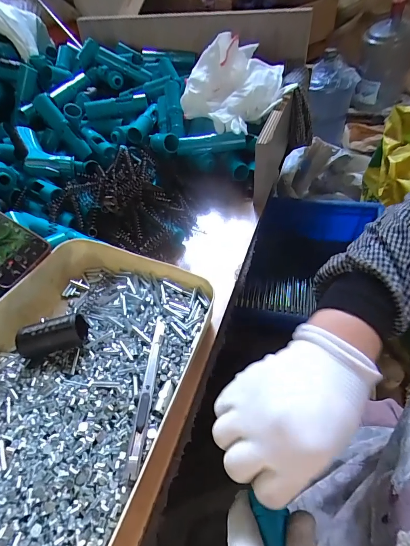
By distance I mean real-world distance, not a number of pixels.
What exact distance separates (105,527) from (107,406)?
0.083 m

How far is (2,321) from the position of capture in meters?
0.337

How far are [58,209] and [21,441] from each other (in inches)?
12.61

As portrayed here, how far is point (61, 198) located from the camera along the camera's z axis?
468mm

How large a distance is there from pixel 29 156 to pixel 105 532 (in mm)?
504

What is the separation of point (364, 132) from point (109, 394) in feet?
5.869

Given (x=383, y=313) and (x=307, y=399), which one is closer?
(x=307, y=399)

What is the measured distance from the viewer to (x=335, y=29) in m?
1.560

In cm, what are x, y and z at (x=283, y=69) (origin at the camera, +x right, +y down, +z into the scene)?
(14.2, -37.0, 57.0)

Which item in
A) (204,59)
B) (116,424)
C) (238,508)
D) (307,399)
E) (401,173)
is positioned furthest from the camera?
(401,173)

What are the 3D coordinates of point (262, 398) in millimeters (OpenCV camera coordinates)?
(39, 86, 213)

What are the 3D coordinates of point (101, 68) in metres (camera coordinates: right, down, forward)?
(-0.228, -0.449, 0.687)

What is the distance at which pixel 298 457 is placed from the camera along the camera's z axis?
19.4cm

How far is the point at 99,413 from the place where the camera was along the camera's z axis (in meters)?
0.271

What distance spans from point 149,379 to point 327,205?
0.568m

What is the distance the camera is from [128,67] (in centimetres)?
68.3

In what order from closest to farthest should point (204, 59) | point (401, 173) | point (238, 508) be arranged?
point (238, 508)
point (204, 59)
point (401, 173)

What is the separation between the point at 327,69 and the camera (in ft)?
4.201

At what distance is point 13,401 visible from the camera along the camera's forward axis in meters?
0.296

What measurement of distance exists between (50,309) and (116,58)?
57.8cm

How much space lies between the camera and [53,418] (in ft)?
0.908

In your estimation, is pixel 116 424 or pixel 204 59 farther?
pixel 204 59
